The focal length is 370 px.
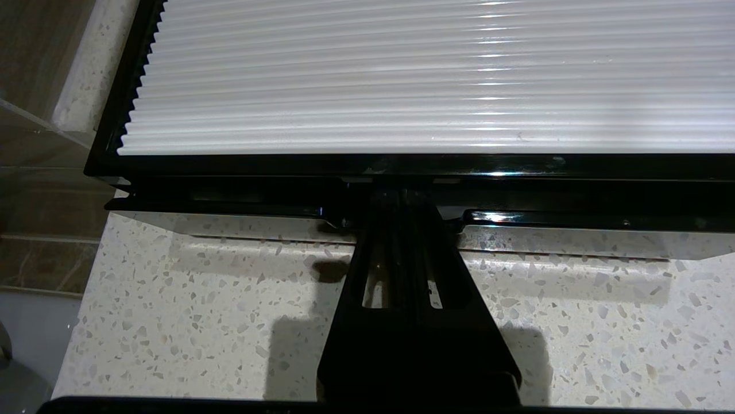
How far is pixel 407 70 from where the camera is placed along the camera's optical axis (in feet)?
0.384

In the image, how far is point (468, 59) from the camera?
0.115 m

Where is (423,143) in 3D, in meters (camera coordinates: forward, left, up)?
(0.108, -0.016, 0.019)

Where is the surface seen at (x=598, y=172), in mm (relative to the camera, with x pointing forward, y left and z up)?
(96, -60, 10)

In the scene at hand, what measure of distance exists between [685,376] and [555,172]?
0.352 feet

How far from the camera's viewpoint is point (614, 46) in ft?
0.355

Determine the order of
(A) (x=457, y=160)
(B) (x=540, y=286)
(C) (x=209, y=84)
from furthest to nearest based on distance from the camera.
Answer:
(B) (x=540, y=286)
(C) (x=209, y=84)
(A) (x=457, y=160)

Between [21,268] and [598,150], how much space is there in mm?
709

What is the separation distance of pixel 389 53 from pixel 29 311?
58.2cm

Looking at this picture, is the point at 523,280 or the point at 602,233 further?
the point at 523,280

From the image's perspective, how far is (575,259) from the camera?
0.155m

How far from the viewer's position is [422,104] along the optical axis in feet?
0.367

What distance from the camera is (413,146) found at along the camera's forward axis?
0.108 meters

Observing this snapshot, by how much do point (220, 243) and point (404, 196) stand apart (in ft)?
0.382

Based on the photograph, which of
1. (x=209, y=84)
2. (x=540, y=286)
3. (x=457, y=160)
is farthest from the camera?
(x=540, y=286)

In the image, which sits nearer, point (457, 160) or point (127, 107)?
point (457, 160)

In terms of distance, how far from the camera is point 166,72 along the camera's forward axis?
0.135m

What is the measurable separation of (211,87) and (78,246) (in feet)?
1.757

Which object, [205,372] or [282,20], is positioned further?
[205,372]

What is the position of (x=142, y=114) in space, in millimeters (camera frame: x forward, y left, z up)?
(131, 79, 34)

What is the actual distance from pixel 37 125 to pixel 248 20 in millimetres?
114

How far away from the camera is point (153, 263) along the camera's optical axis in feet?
0.618

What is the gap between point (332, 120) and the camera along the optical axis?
116mm
